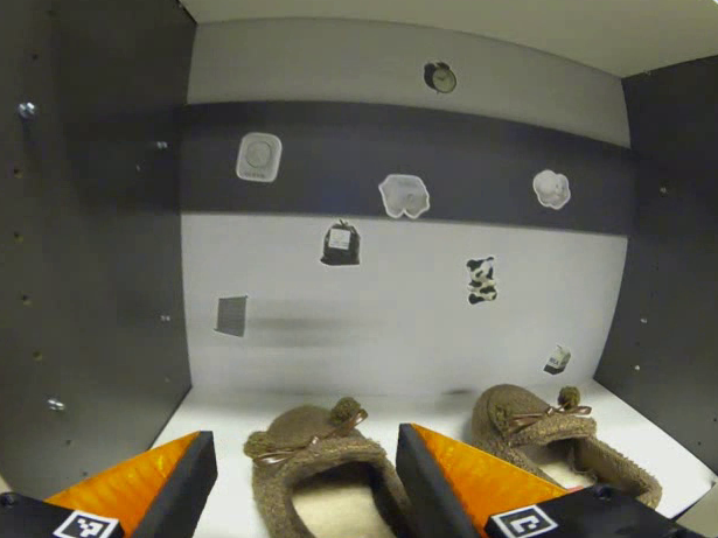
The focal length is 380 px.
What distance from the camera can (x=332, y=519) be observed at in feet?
0.545

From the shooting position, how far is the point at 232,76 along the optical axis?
0.288 metres

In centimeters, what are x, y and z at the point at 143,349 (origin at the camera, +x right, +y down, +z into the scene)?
(-16.7, 7.3, 25.1)

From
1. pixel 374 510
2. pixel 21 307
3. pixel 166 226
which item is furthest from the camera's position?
pixel 166 226

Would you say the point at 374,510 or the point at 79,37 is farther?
the point at 374,510

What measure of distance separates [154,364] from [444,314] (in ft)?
0.917

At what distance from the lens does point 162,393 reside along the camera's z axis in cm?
28.7

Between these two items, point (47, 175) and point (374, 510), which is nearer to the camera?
point (47, 175)

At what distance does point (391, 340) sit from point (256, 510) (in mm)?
226

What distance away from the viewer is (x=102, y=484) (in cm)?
7.7

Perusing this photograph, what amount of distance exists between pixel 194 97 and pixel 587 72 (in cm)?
43.0

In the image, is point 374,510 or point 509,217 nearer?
point 374,510

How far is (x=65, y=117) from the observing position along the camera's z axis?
133 mm

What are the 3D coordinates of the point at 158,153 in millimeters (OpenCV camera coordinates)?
(-156, -106, 252)

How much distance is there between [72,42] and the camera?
0.115 metres

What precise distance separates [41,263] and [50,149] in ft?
0.213

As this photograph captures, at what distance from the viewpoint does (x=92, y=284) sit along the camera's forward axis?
18.1 centimetres

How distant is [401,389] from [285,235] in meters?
0.227

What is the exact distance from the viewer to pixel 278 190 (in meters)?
0.321

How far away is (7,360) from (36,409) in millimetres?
38

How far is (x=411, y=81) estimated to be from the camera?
30.7 cm

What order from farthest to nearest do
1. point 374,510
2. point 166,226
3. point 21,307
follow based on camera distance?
point 166,226 → point 374,510 → point 21,307

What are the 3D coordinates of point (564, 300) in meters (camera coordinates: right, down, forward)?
(0.239, 0.040, 0.385)
